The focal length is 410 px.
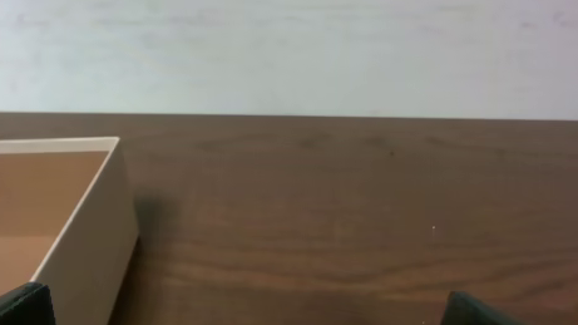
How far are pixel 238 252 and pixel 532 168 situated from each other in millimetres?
357

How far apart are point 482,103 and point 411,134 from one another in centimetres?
11.7

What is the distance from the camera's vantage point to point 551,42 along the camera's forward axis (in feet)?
1.84

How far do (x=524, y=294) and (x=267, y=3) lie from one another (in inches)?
16.53

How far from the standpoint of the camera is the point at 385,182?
1.526 feet

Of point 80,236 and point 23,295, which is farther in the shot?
point 80,236

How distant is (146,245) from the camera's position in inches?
14.20

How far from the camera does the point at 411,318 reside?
0.30 metres

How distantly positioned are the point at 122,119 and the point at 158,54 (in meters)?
0.12

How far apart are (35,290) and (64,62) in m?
0.59

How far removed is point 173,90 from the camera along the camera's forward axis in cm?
58.9

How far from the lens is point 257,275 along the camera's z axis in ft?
1.10

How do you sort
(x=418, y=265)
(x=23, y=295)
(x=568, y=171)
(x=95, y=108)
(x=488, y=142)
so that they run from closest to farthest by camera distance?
1. (x=23, y=295)
2. (x=418, y=265)
3. (x=568, y=171)
4. (x=488, y=142)
5. (x=95, y=108)

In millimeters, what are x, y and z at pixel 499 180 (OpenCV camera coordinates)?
(229, 20, 474)

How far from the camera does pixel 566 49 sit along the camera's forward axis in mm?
566

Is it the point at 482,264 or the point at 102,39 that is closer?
the point at 482,264

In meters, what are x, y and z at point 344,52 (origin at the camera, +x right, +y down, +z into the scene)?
(0.072, -0.148, 0.563)

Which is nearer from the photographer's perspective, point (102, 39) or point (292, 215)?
point (292, 215)

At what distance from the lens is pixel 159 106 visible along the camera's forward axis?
0.60 meters

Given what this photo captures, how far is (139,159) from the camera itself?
0.49 meters

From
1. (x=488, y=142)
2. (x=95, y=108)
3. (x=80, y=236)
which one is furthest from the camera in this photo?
(x=95, y=108)

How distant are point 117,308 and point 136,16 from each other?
1.311ft

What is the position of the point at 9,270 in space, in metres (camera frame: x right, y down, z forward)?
(-0.241, 0.093, 0.322)
